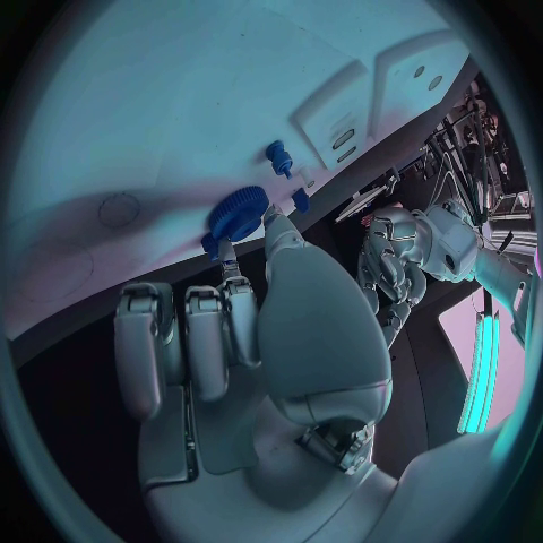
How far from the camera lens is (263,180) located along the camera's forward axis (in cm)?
12.2

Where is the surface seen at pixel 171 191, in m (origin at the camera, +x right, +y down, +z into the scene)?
(-0.055, -0.036, 0.073)

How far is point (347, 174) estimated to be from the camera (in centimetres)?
24.0

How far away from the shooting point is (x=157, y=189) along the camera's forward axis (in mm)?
65

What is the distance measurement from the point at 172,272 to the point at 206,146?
17.6 centimetres

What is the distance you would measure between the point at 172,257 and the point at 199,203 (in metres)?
0.07

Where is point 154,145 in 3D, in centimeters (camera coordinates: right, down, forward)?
(-4.6, -4.1, 4.4)

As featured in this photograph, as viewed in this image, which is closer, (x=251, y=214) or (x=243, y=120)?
(x=243, y=120)

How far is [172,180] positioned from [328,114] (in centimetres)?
9.7

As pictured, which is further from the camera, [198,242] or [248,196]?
[198,242]

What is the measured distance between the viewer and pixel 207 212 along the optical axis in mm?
115

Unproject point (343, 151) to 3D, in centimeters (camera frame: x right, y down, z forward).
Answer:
(7.6, -9.6, 12.4)

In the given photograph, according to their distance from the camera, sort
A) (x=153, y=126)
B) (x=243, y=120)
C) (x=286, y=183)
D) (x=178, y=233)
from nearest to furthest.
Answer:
(x=153, y=126), (x=243, y=120), (x=178, y=233), (x=286, y=183)

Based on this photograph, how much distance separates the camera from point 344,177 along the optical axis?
9.54 inches

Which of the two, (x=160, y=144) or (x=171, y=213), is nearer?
(x=160, y=144)

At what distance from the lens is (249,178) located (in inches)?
4.28

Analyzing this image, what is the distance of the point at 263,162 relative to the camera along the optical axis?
0.10 metres

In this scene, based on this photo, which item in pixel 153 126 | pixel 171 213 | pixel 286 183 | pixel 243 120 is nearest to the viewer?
pixel 153 126

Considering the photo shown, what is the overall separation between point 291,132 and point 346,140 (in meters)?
0.07

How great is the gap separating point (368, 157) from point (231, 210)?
252 mm

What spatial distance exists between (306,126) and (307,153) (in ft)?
0.14

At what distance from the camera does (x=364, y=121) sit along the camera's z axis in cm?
9.0

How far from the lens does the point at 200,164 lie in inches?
2.79
